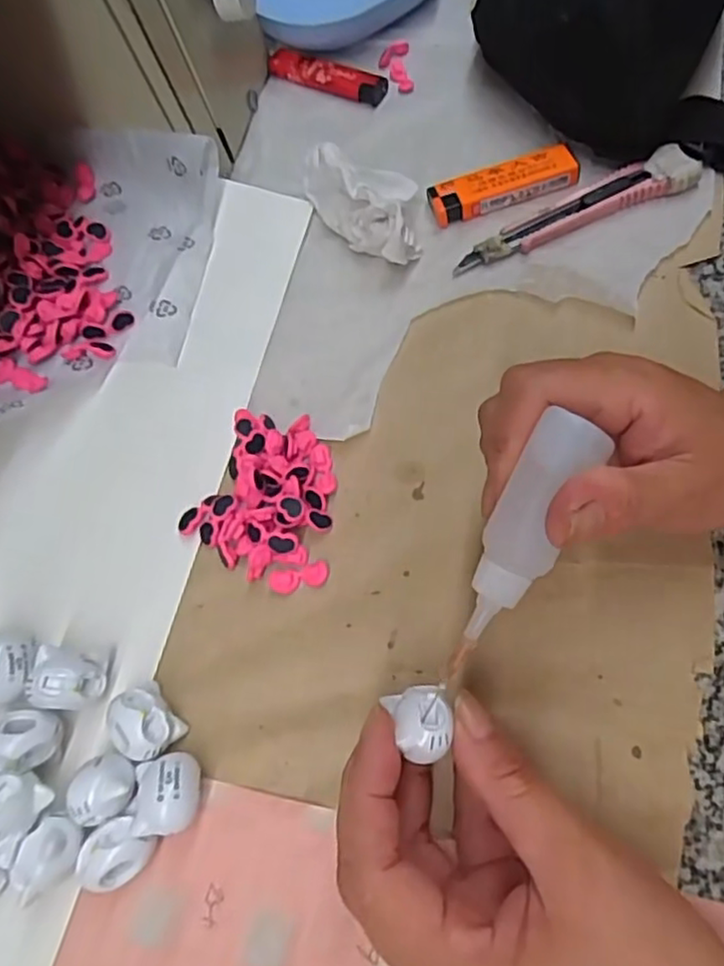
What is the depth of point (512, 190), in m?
0.348
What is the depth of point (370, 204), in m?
0.326
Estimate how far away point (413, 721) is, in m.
0.210
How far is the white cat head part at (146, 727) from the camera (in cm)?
24.8
